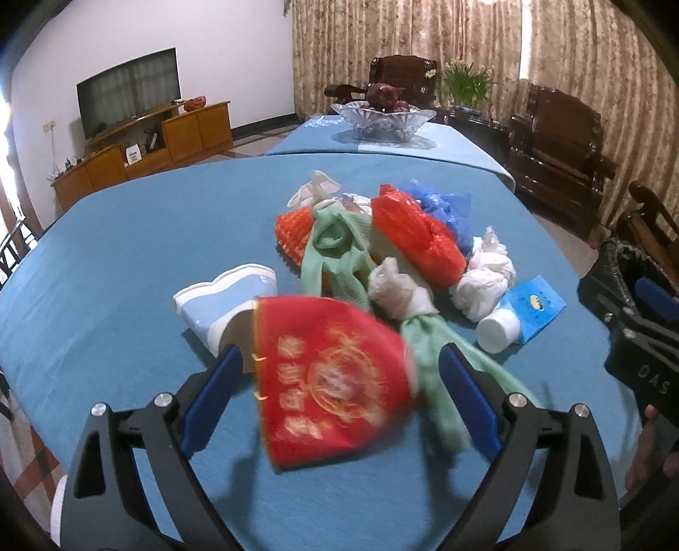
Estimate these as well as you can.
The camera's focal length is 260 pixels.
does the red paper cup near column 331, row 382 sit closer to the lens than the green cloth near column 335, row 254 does Yes.
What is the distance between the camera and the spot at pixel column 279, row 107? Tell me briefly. Looks like 3.162 m.
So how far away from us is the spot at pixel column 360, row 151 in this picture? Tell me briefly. It's roughly 0.507 m from the lens.
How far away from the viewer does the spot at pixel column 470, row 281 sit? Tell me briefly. Depth: 0.176 m.
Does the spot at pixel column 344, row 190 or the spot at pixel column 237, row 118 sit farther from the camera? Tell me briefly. The spot at pixel column 237, row 118 is more distant.
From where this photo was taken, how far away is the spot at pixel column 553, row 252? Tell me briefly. Around 0.262 m.
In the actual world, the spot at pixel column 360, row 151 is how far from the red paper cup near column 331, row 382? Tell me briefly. Roughly 0.504 m in a straight line.
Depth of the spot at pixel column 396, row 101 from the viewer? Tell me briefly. 0.535 m.
